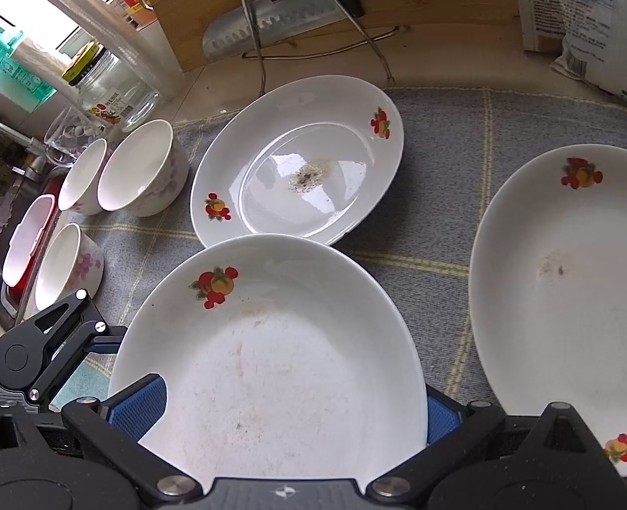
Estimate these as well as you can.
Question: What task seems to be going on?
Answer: The gripper seems to be picking up or placing a plate on a kitchen counter.

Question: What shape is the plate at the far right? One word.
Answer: Round

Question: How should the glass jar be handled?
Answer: Gently, with a secure grip

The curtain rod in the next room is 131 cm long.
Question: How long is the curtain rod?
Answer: The curtain rod is 131 cm long.

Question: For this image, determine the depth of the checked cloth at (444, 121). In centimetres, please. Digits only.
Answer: 26

